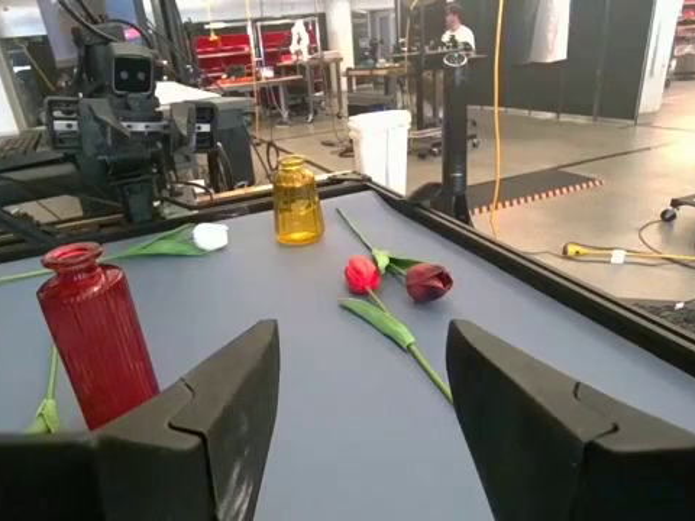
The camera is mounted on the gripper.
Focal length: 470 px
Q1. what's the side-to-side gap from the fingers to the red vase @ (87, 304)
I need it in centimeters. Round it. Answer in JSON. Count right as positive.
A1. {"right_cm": -15}

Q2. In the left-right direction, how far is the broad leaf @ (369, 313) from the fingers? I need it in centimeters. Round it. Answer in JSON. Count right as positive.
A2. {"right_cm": 3}

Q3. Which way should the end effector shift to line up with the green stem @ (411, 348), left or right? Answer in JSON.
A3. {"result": "right"}

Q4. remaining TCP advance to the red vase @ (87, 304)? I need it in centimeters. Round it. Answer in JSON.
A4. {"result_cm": 15}

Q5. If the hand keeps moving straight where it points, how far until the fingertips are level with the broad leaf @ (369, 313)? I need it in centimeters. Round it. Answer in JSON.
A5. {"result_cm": 29}

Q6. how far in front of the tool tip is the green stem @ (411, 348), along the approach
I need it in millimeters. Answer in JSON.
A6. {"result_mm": 238}

